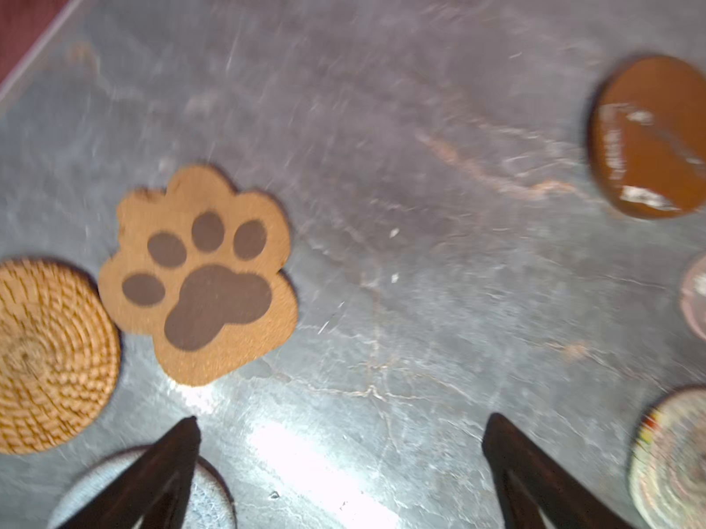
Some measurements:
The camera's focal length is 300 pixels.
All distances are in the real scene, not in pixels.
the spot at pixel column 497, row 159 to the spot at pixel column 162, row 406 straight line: 27.4 cm
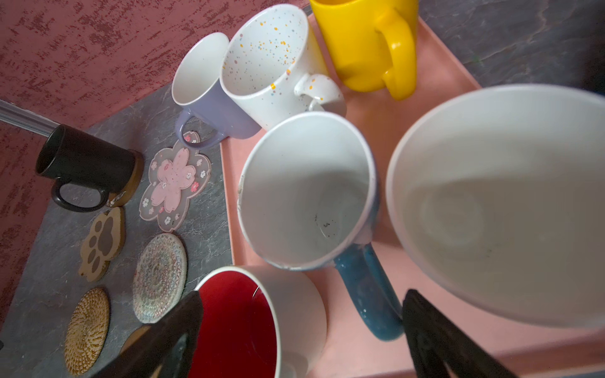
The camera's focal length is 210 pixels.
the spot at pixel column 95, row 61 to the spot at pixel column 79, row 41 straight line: 4.3 cm
